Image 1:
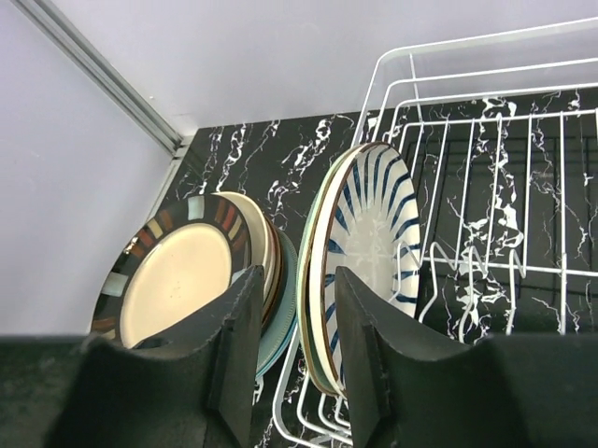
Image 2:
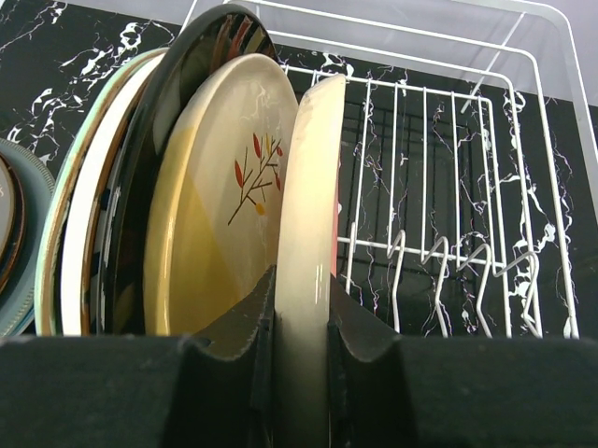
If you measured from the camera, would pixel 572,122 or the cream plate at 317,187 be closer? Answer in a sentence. The nearer one is the cream plate at 317,187.
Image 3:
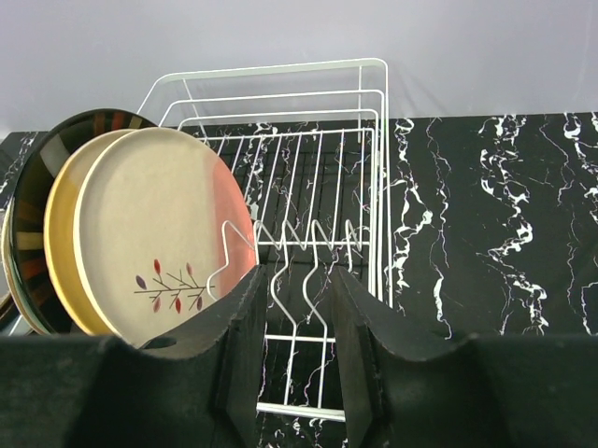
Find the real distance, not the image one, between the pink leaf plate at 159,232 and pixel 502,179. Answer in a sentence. I'd say 15.9 in.
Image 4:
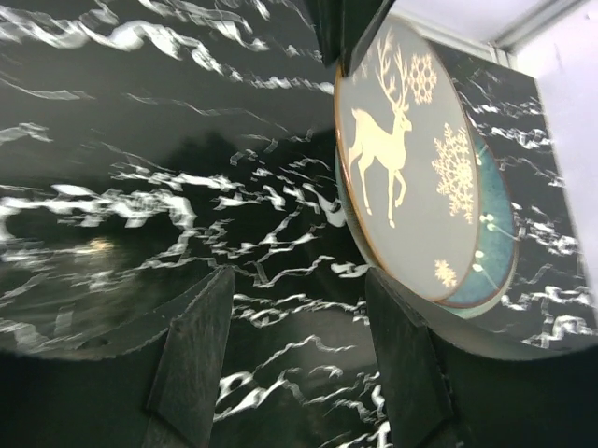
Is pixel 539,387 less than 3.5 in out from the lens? Yep.
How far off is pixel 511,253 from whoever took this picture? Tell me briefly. Somewhere near 13.5 in.
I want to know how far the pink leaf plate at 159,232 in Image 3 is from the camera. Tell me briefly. Depth: 12.2 in.
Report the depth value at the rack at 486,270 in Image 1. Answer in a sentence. It's about 14.3 in away.
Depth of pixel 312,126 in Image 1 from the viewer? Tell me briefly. 22.7 in.
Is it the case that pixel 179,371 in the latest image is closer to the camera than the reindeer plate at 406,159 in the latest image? Yep.
